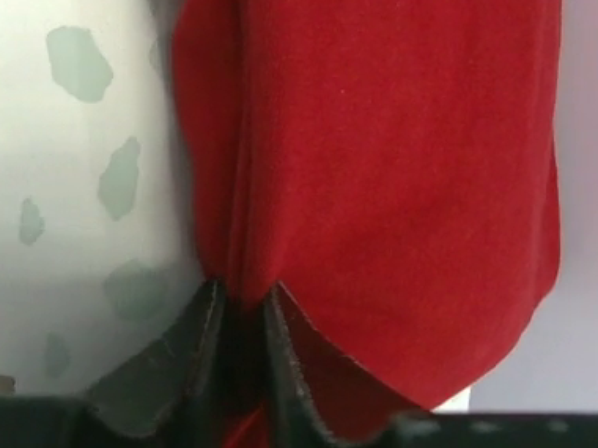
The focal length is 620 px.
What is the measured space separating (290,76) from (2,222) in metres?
0.07

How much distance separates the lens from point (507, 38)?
0.20 meters

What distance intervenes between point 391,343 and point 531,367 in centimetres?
18.3

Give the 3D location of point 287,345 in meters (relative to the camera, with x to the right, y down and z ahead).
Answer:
(-0.002, 0.020, 0.103)

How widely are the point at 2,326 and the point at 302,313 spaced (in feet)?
0.18

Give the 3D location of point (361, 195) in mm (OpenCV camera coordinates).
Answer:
(16, -7, 163)

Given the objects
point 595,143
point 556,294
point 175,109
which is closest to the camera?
point 175,109

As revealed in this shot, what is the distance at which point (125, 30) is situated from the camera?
0.12 meters

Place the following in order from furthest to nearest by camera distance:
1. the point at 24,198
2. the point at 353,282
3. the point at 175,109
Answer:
the point at 353,282, the point at 175,109, the point at 24,198

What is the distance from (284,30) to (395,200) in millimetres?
66

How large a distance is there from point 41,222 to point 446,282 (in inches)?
5.01

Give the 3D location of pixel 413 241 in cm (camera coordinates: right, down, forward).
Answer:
(3.3, 0.5, 18.5)

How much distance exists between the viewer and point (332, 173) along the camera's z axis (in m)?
0.15

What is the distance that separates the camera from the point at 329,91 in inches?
5.62

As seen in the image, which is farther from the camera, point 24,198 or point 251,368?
point 251,368

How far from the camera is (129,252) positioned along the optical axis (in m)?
0.13

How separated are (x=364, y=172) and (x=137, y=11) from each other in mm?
70

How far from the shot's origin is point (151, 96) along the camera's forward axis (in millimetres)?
129

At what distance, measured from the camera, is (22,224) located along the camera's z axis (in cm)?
11.1

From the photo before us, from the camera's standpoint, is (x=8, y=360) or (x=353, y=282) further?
(x=353, y=282)

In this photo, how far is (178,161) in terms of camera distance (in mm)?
138

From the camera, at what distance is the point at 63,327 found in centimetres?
12.2

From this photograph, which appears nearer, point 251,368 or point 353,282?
point 251,368
